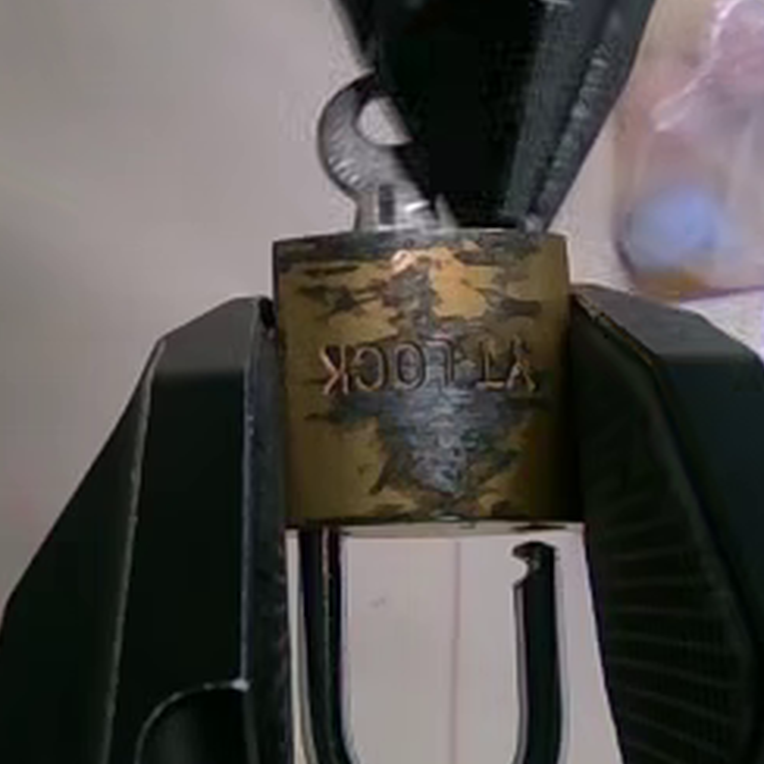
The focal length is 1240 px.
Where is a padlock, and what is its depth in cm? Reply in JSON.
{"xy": [421, 336], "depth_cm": 9.1}
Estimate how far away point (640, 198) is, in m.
0.48
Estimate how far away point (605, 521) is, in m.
0.09
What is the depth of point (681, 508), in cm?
6.8
